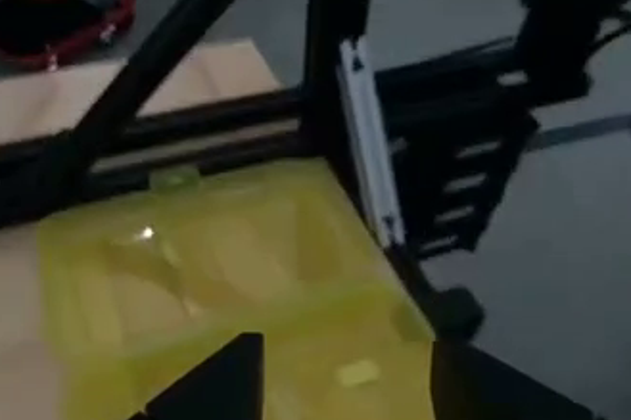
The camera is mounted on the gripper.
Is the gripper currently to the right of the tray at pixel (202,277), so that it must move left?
Yes
